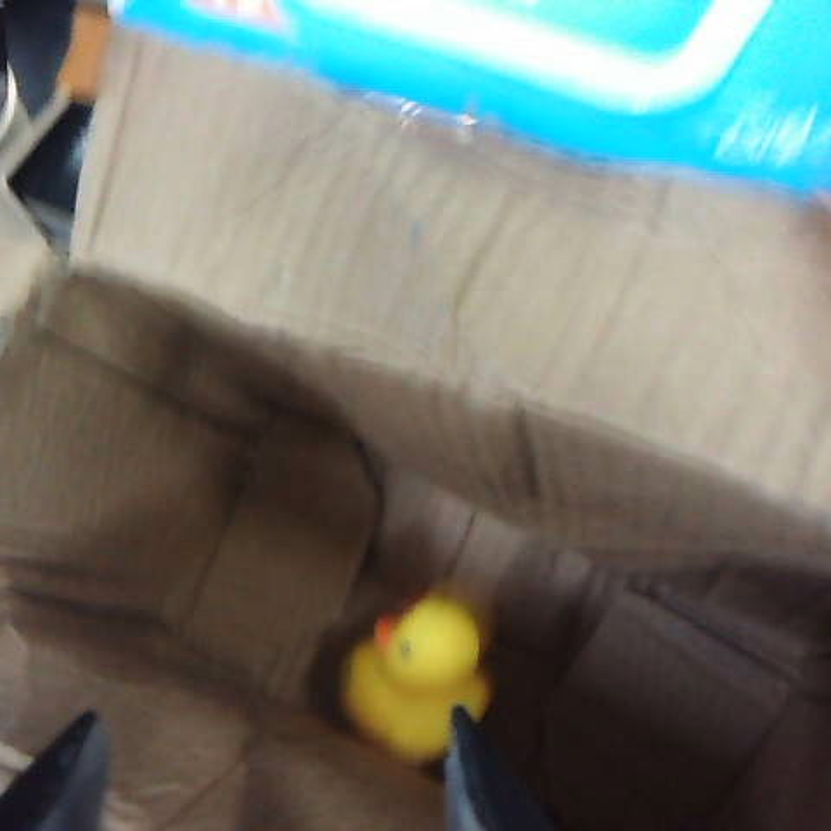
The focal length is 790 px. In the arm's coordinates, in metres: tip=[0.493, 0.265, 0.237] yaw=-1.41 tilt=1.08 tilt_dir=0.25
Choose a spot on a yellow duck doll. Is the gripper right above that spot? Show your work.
Yellow duck doll: at (416, 677)
Going straight down, the gripper lands at: (395, 796)
Error right in the image ≈ 0.003 m
Error up in the image ≈ 0.033 m
Image right, in the arm's axes = (cos(yaw), sin(yaw)) = (cos(-1.41), sin(-1.41)) = (0.160, -0.987)
Image up, in the arm's axes = (-sin(yaw), cos(yaw)) = (0.987, 0.160)
Move = error right × image right + error up × image up = 0.003 × (0.160, -0.987) + 0.033 × (0.987, 0.160) = (0.033, 0.002) m
New position = tip + move = (0.493, 0.265) + (0.033, 0.002) = (0.526, 0.267) m
Distance to move = √(0.033² + 0.002²) = 0.033 m
Lined up (within 0.02 m)? 0.033 ≥ 0.02, so no
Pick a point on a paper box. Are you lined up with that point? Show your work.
Paper box: at (310, 227)
Going straight down, the gripper lands at: (395, 796)
Error right in the image ≈ -0.007 m
Error up in the image ≈ 0.101 m
Image right, in the arm's axes = (cos(yaw), sin(yaw)) = (cos(-1.41), sin(-1.41)) = (0.160, -0.987)
Image up, in the arm's axes = (-sin(yaw), cos(yaw)) = (0.987, 0.160)
Move = error right × image right + error up × image up = -0.007 × (0.160, -0.987) + 0.101 × (0.987, 0.160) = (0.099, 0.023) m
New position = tip + move = (0.493, 0.265) + (0.099, 0.023) = (0.592, 0.288) m
Distance to move = √(0.099² + 0.023²) = 0.102 m
Lined up (within 0.02 m)? 0.102 ≥ 0.02, so no
